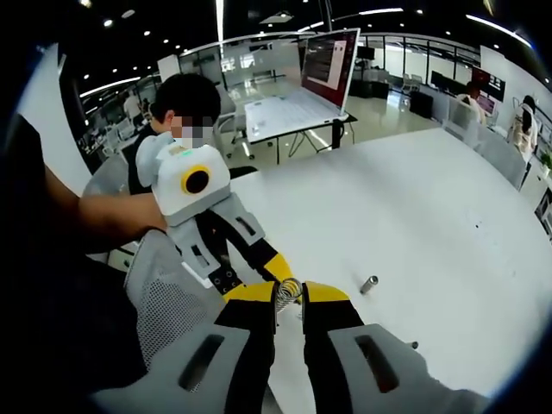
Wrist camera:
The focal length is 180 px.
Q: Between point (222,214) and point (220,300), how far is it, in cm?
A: Close to 19.2 centimetres.
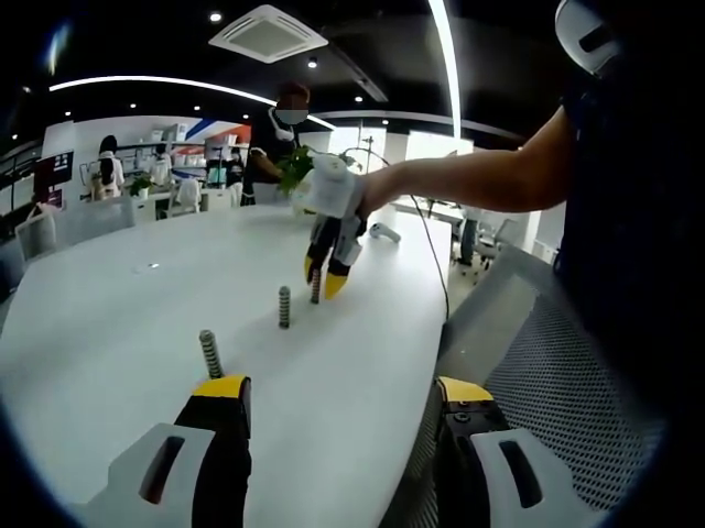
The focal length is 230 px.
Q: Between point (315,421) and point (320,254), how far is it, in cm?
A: Close to 24.3 centimetres.
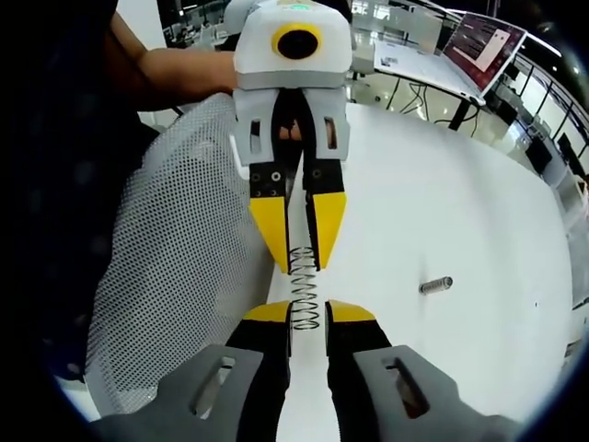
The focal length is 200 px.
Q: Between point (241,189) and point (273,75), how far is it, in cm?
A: Close to 15.3 centimetres.
